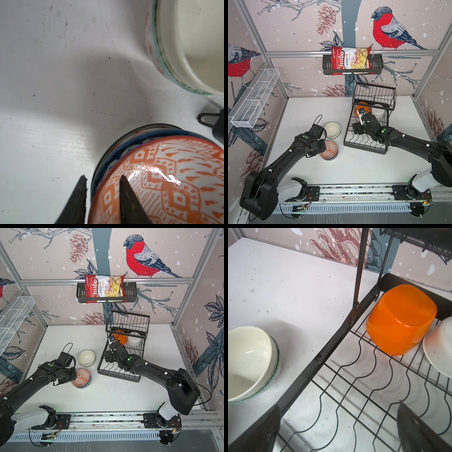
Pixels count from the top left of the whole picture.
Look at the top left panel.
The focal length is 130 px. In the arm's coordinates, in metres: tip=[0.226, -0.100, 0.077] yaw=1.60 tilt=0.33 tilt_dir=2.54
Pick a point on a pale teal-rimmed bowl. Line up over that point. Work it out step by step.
Pale teal-rimmed bowl: at (159, 64)
Going straight down, the gripper lands at: (90, 140)
Gap right in the picture ≈ 0.052 m
Gap up in the picture ≈ 0.082 m
Picture right, in the arm's axes = (cos(yaw), sin(yaw)) = (cos(1.60), sin(1.60)) = (-0.029, 1.000)
Picture up, in the arm's axes = (-sin(yaw), cos(yaw)) = (-1.000, -0.029)
Move = gap right × picture right + gap up × picture up = 0.052 × (-0.029, 1.000) + 0.082 × (-1.000, -0.029) = (-0.084, 0.050) m
Goal = tip + move = (0.226, -0.100) + (-0.084, 0.050) = (0.142, -0.050) m
Length of the move = √((-0.084)² + 0.050²) = 0.098 m
Already lined up (within 0.02 m)? 0.098 ≥ 0.02, so no
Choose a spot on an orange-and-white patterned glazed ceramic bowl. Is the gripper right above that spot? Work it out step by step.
Orange-and-white patterned glazed ceramic bowl: at (175, 184)
Going straight down, the gripper lands at: (90, 140)
Gap right in the picture ≈ 0.072 m
Gap up in the picture ≈ -0.020 m
Picture right, in the arm's axes = (cos(yaw), sin(yaw)) = (cos(1.60), sin(1.60)) = (-0.029, 1.000)
Picture up, in the arm's axes = (-sin(yaw), cos(yaw)) = (-1.000, -0.029)
Move = gap right × picture right + gap up × picture up = 0.072 × (-0.029, 1.000) + (-0.020) × (-1.000, -0.029) = (0.018, 0.073) m
Goal = tip + move = (0.226, -0.100) + (0.018, 0.073) = (0.244, -0.027) m
Length of the move = √(0.018² + 0.073²) = 0.075 m
Lined up (within 0.02 m)? 0.075 ≥ 0.02, so no
